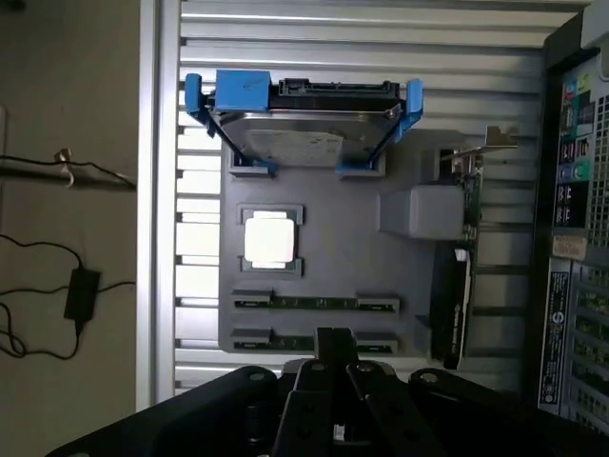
Range to the hard drive? 0.22 m
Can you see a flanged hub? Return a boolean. false
